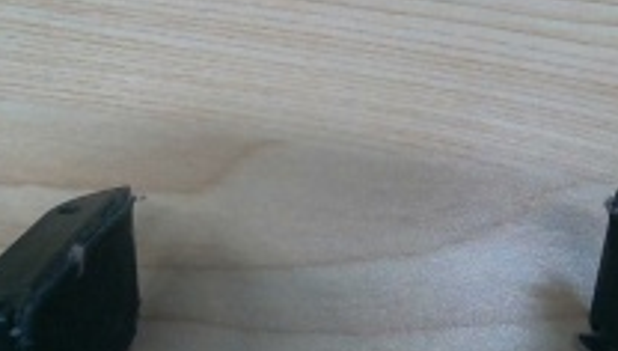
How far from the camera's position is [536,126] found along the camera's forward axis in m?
0.124

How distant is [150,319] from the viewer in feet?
0.341

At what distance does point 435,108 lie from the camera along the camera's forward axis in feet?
0.412

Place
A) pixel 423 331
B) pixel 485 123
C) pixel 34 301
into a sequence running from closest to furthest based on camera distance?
pixel 34 301
pixel 423 331
pixel 485 123

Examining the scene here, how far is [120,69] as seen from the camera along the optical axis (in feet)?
0.426

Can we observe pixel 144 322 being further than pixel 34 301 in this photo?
Yes

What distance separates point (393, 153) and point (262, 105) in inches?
1.06

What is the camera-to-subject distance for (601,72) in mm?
130

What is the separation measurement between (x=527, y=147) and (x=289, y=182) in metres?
0.045

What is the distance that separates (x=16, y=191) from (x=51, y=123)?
1.5 centimetres

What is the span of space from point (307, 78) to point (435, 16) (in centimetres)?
3.1

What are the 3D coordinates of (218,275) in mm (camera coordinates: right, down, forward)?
(-15, 17, 108)

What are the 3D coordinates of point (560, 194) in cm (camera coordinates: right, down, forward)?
(4.5, 0.4, 11.6)

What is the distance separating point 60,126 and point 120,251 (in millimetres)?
48

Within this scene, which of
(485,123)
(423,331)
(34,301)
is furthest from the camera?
(485,123)

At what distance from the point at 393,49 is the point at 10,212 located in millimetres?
80

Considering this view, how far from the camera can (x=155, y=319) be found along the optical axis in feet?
0.341

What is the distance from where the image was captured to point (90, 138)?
0.121 m

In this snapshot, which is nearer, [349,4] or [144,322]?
[144,322]

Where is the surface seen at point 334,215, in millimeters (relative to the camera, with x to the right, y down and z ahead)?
(4, 7, 114)

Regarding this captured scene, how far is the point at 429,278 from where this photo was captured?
0.108 m

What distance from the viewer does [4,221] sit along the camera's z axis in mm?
113

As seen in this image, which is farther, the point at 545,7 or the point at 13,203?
the point at 545,7
